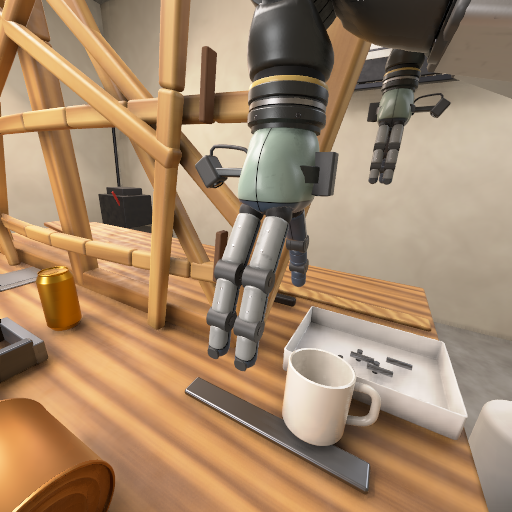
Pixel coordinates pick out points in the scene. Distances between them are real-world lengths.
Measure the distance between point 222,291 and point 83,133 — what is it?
13.065ft

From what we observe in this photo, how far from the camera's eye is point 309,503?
266 mm

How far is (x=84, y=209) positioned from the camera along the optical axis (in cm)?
67.9

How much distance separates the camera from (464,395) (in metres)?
1.45

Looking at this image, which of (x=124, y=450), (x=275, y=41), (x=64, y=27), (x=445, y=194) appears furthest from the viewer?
(x=64, y=27)

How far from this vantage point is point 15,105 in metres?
2.53

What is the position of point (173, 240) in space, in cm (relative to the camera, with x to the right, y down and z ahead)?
(-42.2, -7.9, 125.8)

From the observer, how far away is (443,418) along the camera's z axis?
0.34 m

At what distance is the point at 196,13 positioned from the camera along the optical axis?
8.169 feet

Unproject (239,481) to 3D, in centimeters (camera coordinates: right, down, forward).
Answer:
(-1.9, 25.9, 28.2)

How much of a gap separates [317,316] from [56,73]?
28.52 inches

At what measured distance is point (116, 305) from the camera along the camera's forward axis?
636mm

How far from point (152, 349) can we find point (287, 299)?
344 millimetres

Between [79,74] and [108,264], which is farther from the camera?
[108,264]

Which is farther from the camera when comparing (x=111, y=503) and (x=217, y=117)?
(x=217, y=117)

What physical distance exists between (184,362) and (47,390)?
0.21 meters

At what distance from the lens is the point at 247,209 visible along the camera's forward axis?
7.18 inches

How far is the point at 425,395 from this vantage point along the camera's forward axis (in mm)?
402

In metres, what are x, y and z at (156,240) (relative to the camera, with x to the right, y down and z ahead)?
(-0.186, -0.029, 0.459)

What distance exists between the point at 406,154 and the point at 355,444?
7.377 ft

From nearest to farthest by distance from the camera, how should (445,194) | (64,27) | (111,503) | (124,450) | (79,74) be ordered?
(111,503)
(124,450)
(79,74)
(445,194)
(64,27)

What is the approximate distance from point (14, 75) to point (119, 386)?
12.032 ft

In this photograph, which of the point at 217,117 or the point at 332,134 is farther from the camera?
the point at 217,117
